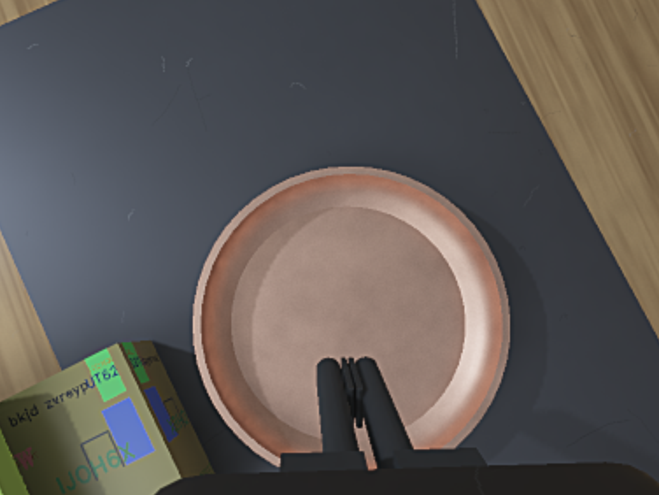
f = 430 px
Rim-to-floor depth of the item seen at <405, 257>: 1.9 centimeters
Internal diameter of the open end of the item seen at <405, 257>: 16.1 centimeters
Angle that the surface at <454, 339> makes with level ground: 1 deg
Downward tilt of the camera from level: 79 deg
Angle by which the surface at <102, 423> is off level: 0 deg
